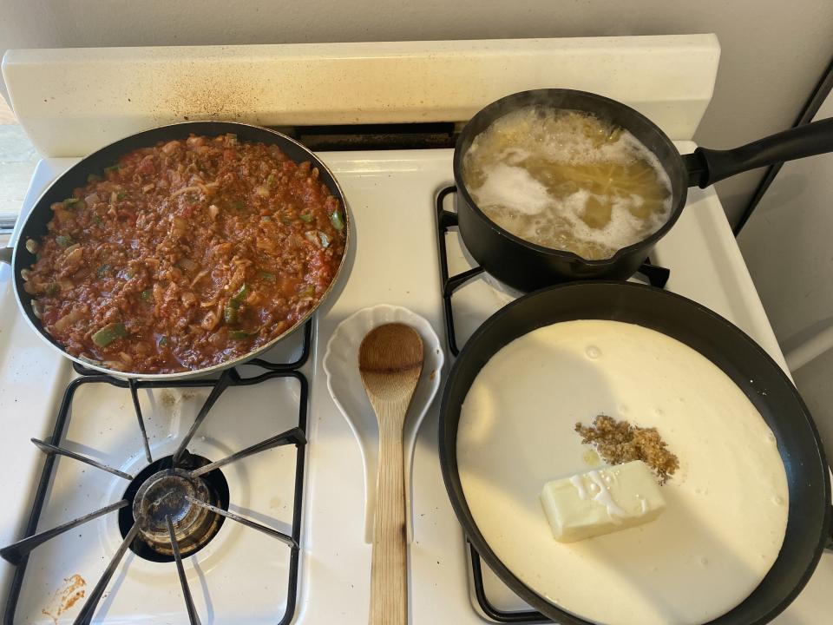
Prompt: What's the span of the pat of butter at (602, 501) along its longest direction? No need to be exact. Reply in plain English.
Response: 3 in, roughly.

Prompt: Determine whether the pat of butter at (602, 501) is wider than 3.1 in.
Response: No

